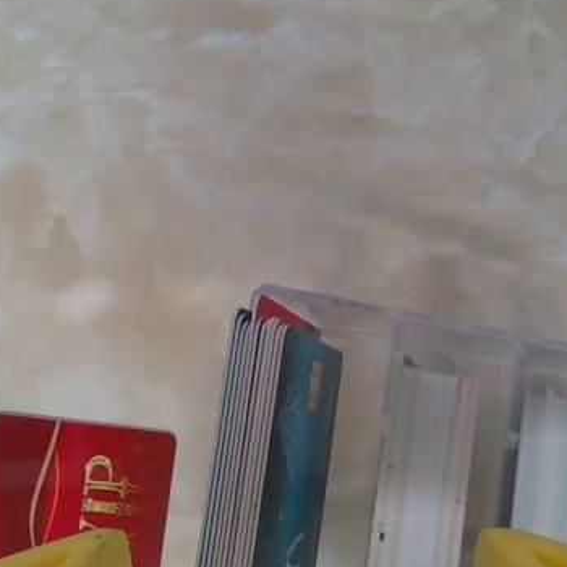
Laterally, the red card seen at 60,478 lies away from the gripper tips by 7.0 centimetres to the left.
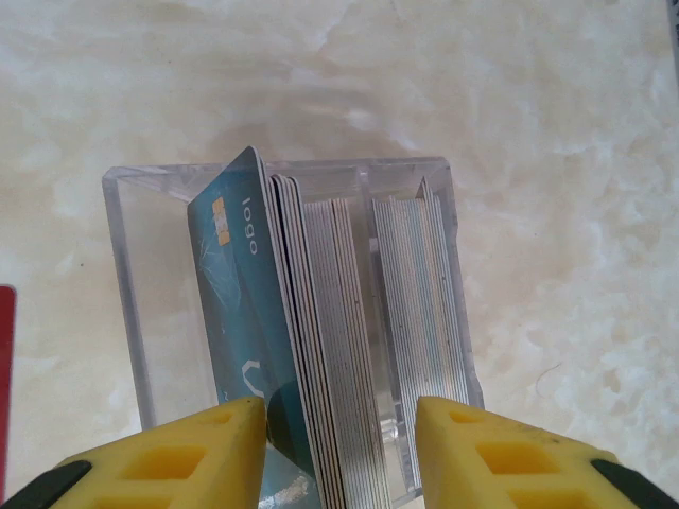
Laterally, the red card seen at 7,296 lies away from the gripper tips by 11.2 centimetres to the left.
